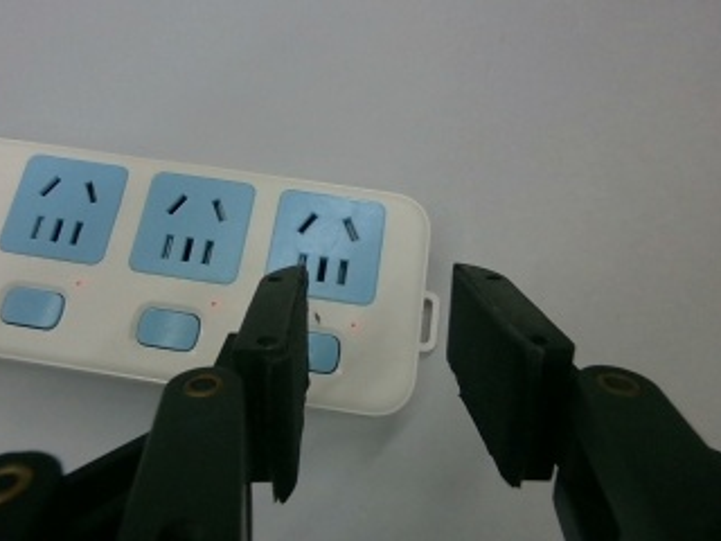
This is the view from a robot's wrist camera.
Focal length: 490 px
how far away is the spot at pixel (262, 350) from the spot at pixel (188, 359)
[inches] 3.1 inches
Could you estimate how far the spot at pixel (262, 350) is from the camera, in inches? 2.9 inches
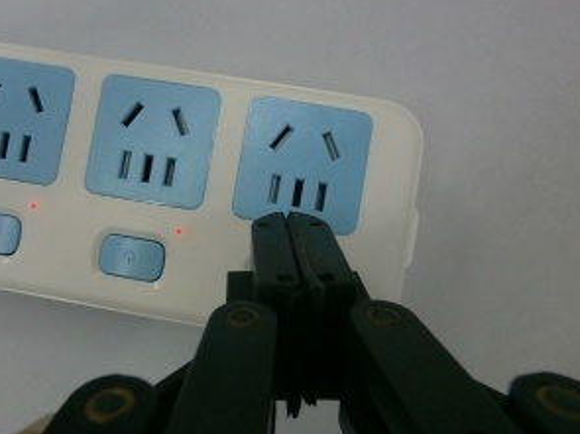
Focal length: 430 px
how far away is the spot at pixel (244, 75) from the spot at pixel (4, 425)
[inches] 5.8 inches
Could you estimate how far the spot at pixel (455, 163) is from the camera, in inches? 6.0 inches
